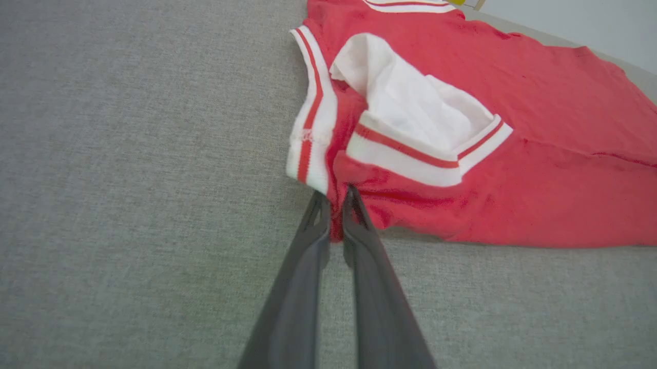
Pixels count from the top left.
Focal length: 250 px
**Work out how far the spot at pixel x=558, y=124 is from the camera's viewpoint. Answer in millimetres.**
204

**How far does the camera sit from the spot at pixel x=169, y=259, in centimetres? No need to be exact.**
12

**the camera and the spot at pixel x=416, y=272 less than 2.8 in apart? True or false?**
False

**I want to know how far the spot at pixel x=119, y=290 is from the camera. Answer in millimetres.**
110

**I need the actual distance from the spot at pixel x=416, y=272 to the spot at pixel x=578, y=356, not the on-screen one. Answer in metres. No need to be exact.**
0.11

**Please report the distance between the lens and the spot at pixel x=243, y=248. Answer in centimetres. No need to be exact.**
12

